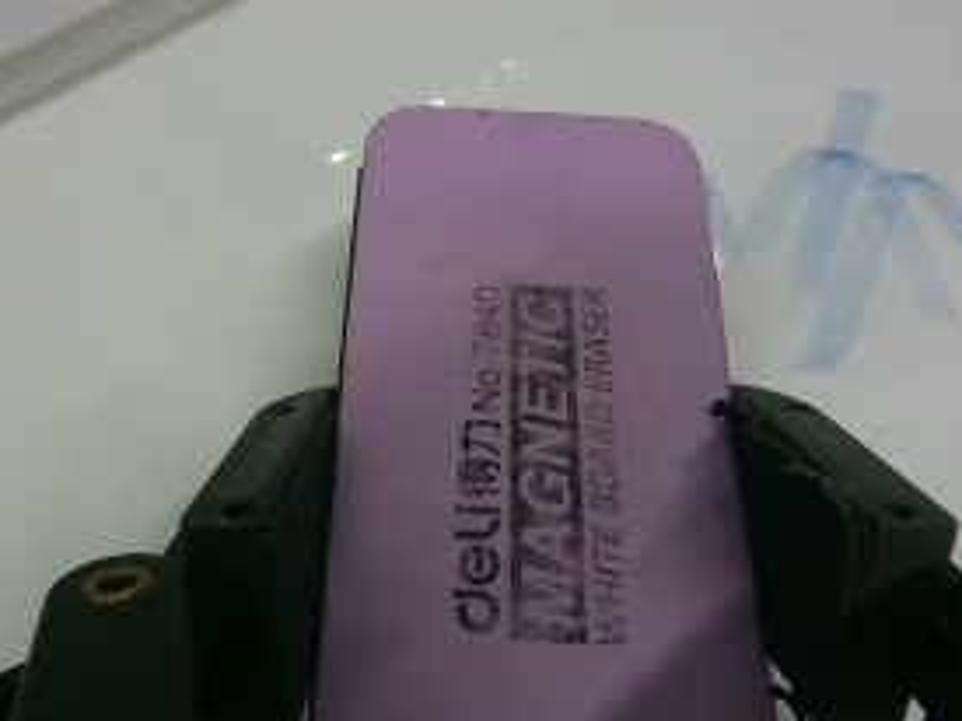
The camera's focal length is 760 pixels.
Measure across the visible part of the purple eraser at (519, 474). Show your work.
Real size ≈ 4.4 cm
Edge pixels: (337, 474), (732, 474)
Size in pixels = 732 - 337 = 395 px
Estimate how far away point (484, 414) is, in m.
0.087
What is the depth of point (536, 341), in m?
0.091
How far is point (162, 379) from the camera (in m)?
0.136
